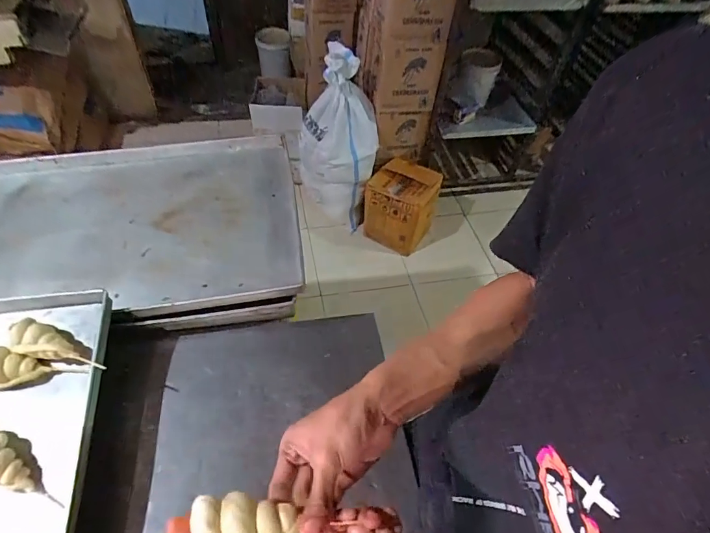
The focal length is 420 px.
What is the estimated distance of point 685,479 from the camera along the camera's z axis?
0.158 m

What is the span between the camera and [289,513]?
31.8 centimetres

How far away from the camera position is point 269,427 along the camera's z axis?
571mm

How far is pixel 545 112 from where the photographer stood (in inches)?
84.44

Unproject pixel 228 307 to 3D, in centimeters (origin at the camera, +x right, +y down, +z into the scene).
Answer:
(-19.1, 6.2, 63.0)

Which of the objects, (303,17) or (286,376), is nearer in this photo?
(286,376)

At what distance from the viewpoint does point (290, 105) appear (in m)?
2.038

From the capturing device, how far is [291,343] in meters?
0.646

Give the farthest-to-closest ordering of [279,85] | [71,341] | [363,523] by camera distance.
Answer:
1. [279,85]
2. [71,341]
3. [363,523]

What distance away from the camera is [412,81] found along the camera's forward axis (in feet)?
5.822

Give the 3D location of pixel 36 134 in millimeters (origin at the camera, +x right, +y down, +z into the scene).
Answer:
(-1472, -610, 1918)

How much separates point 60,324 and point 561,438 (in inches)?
25.00

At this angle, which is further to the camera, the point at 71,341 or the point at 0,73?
the point at 0,73

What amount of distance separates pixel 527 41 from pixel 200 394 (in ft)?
6.500

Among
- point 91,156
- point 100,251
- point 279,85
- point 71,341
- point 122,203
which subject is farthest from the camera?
point 279,85

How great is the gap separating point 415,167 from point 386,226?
0.320 metres

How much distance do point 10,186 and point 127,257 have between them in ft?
1.251

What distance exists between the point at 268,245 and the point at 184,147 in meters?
0.348

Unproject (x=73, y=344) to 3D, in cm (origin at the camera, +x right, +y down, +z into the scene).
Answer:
(-37.4, 10.3, 55.3)

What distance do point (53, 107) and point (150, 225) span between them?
5.311 ft

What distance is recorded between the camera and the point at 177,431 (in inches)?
21.76

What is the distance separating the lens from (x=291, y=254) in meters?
0.715

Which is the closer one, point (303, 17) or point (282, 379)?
point (282, 379)
